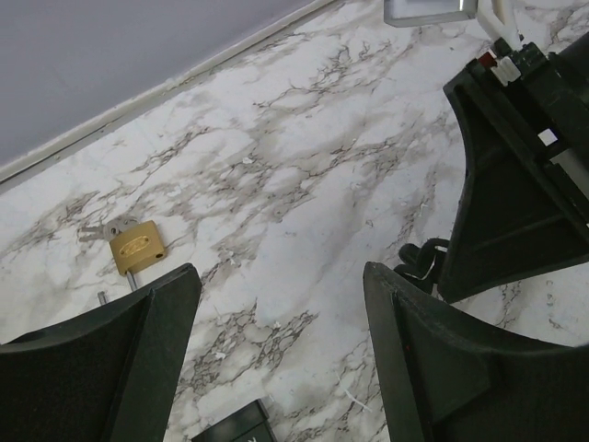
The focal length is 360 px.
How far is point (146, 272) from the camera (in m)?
0.353
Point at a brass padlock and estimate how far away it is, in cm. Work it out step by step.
Location: (138, 248)
Opposite edges: (115, 259), (159, 237)
Size in the image = √((159 − 115)² + (259 − 237)²) = 49 px
True size ≈ 4.7 cm
Distance = focal length × true size / size in the image = 360 × 4.7 / 49 = 34.5 cm
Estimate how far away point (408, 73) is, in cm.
43.8
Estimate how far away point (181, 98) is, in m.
0.453
